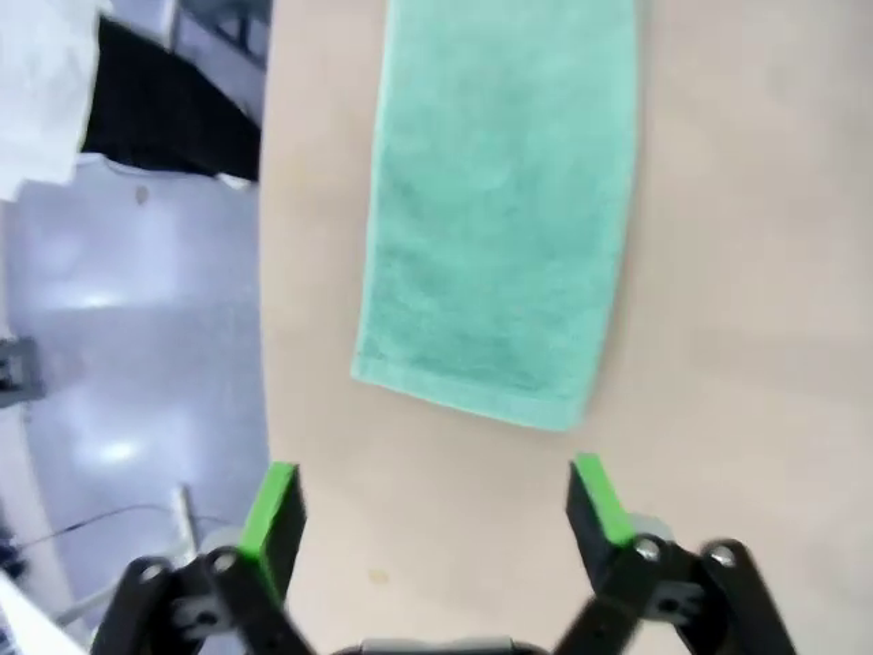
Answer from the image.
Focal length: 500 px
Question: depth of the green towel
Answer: The depth is 30.2 cm.

